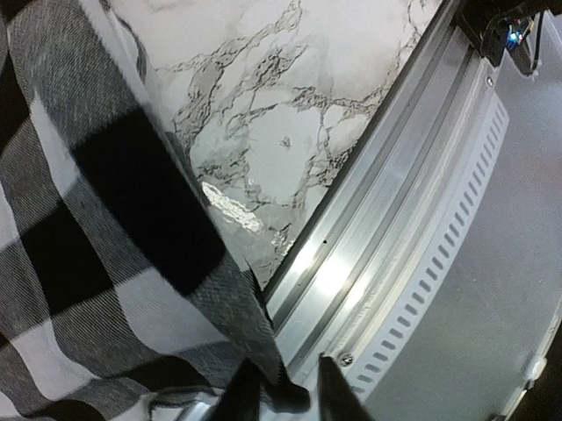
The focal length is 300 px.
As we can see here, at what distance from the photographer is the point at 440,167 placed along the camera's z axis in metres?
0.202

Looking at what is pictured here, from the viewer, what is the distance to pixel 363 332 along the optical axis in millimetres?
192

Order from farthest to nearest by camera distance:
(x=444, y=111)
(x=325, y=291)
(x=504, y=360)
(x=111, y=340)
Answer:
1. (x=504, y=360)
2. (x=444, y=111)
3. (x=325, y=291)
4. (x=111, y=340)

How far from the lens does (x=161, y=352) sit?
14.7 cm

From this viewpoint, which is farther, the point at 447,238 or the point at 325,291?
the point at 447,238

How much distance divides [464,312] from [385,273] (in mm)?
119

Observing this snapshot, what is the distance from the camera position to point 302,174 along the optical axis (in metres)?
0.163

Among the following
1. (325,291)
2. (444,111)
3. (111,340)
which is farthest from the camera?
(444,111)

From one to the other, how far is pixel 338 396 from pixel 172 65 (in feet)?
0.522

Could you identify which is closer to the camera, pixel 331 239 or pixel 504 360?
pixel 331 239

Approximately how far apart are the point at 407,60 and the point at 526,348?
0.438 metres

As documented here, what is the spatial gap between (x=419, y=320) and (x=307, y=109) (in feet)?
0.588

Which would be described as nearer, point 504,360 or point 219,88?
point 219,88

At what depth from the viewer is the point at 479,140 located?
216 millimetres

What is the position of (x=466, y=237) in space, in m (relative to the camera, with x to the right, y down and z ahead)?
(0.153, 0.018, 0.220)

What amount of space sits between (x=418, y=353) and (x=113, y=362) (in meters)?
0.229

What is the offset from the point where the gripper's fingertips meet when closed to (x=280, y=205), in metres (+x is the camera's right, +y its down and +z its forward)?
(-0.004, -0.059, 0.068)

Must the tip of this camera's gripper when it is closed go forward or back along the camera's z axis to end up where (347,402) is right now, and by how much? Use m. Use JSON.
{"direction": "back", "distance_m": 0.030}

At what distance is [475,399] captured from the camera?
10.89 inches

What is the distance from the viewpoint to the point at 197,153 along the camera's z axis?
14.3 centimetres

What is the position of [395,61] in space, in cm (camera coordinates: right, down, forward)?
(7.6, -10.7, 17.7)

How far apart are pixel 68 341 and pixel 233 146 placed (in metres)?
0.148

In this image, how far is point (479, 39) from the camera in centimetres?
20.2

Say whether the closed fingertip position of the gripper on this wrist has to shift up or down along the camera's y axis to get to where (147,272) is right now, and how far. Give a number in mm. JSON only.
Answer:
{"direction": "up", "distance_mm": 24}

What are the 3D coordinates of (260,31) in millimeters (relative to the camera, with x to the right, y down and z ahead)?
(-15, -105, 145)

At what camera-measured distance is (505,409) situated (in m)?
0.332

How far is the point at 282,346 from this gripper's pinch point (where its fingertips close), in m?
0.085
